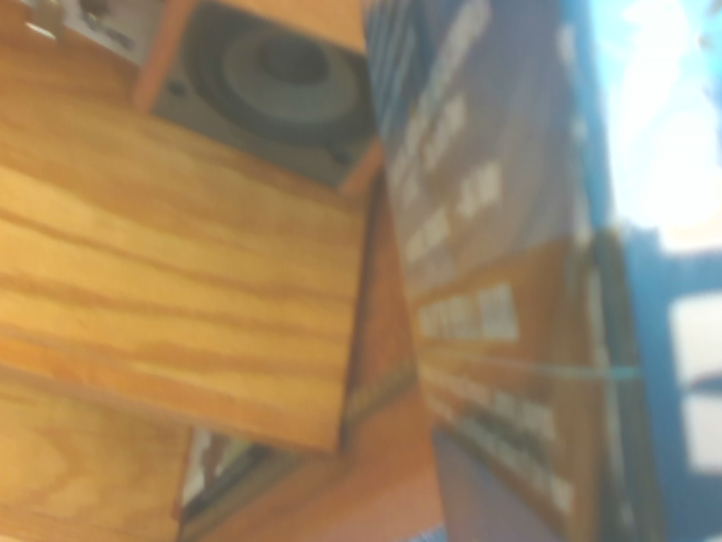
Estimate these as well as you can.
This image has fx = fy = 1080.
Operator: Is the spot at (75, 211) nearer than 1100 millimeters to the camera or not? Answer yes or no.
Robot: Yes.
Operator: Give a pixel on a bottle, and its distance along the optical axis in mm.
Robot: No bottle visible.
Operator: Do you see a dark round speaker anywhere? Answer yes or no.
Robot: Yes.
